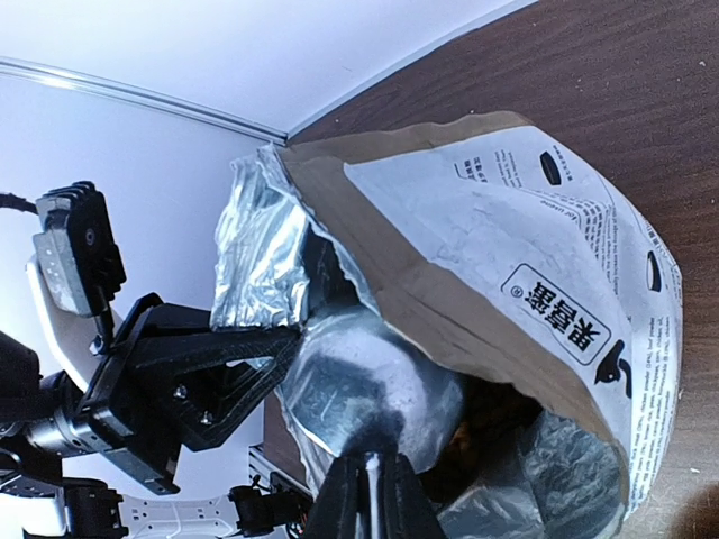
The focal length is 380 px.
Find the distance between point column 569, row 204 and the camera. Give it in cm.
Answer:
14.3 centimeters.
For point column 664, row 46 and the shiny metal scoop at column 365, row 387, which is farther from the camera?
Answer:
Point column 664, row 46.
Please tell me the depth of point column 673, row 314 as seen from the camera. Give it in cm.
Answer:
13.0 centimeters.
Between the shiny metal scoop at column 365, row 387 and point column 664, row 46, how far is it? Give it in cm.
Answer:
41.6 centimeters.
